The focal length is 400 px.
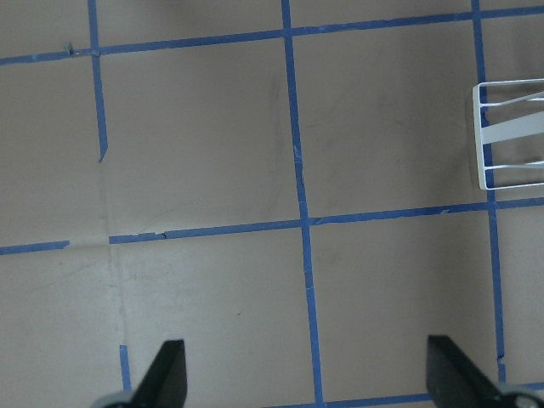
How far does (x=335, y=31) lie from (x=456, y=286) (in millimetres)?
355

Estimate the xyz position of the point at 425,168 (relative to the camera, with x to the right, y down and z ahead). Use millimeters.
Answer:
(190, -44, 495)

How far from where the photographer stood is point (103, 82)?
0.49 meters

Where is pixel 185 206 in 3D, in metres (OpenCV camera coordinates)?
(-0.111, 0.004, 0.500)

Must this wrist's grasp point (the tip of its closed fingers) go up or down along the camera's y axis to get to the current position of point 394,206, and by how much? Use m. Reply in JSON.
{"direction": "up", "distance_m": 0.054}

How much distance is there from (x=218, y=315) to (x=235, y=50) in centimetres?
33.5

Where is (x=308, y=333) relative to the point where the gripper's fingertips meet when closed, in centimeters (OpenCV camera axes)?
(3.2, 10.8, 34.7)

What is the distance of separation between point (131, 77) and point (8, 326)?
14.12 inches

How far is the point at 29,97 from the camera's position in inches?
19.48

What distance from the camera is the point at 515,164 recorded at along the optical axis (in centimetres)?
49.4

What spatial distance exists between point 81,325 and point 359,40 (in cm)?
50.4

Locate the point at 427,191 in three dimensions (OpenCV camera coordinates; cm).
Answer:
(19.3, -1.6, 49.7)

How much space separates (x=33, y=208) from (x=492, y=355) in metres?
0.62

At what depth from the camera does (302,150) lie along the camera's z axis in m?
0.49

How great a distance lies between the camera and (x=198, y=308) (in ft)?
1.66

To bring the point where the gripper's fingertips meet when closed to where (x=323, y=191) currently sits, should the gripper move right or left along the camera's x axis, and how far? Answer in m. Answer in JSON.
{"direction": "right", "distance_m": 0.051}

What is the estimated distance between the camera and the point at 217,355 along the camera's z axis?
509 millimetres

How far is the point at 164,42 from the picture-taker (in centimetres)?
49.0

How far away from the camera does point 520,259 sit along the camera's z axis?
500 mm

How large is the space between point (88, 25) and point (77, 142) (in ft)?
0.48

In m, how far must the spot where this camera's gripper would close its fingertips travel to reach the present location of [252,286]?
0.35

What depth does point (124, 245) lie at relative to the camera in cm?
50.4
